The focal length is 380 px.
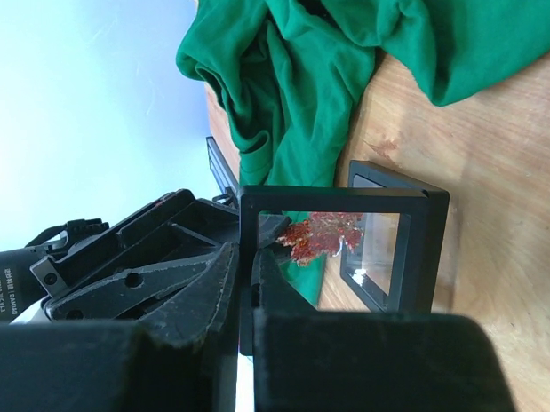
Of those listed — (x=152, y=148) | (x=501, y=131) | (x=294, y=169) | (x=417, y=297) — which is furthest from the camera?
(x=152, y=148)

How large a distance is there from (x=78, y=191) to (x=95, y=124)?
0.151 metres

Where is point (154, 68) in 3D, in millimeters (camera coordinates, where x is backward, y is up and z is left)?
(-722, 263, 232)

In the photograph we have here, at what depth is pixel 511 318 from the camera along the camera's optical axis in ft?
0.442

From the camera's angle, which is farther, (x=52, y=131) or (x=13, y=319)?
(x=52, y=131)

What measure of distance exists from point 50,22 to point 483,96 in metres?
0.734

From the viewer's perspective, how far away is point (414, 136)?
0.166m

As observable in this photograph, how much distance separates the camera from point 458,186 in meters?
0.146

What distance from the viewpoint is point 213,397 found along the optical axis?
62 mm

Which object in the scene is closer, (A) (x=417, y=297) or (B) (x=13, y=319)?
(A) (x=417, y=297)

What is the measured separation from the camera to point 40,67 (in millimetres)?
659

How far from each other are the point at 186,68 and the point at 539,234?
279 millimetres

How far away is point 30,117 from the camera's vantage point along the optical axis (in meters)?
0.691

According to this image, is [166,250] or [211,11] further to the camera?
[211,11]

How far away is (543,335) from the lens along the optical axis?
0.123 metres

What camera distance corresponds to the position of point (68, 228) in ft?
1.045

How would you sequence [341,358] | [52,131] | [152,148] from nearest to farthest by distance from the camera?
1. [341,358]
2. [52,131]
3. [152,148]

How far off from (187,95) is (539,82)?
0.730m

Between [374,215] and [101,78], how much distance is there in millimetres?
697

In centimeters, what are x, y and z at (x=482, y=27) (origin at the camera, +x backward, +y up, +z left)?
(-11.7, 5.4, -6.4)

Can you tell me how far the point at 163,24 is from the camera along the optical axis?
690 mm

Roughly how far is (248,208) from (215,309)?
0.058m

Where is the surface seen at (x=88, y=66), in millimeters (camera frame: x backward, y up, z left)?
(-683, 256, 341)
